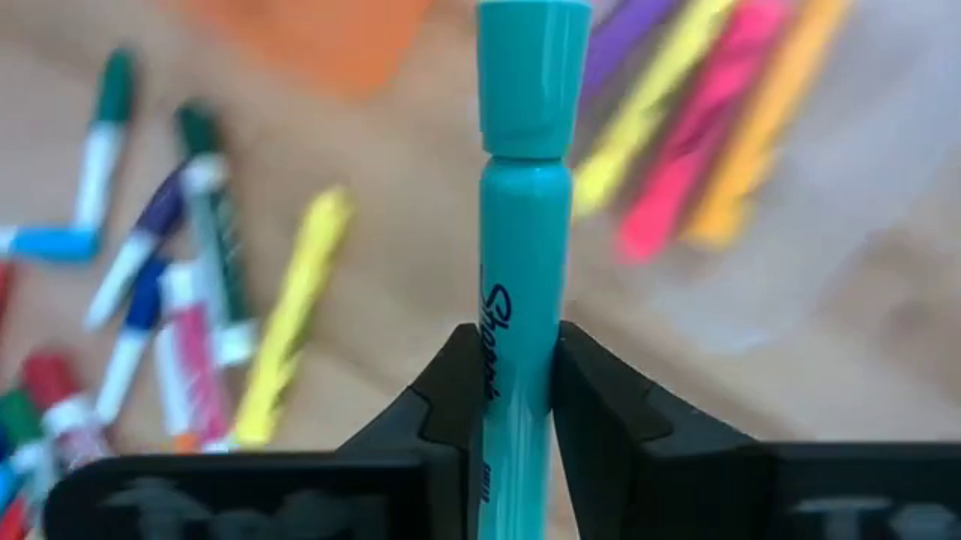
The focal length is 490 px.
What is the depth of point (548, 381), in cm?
9.4
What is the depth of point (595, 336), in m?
0.228
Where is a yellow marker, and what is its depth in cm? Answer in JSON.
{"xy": [723, 215], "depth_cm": 20.6}
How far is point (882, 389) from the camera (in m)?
0.221
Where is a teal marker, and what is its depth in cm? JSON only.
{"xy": [532, 30], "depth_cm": 7.4}
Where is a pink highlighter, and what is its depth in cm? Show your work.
Location: (729, 66)
Edge pixels: (680, 116), (722, 139)
Apparent size = √((722 − 680)² + (139 − 116)²) = 48 px
Real size ≈ 2.1 cm
Depth = focal length × real size / apparent size = 490 × 2.1 / 48 = 21.4 cm
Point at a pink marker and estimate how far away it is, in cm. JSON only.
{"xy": [182, 294], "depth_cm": 22.2}
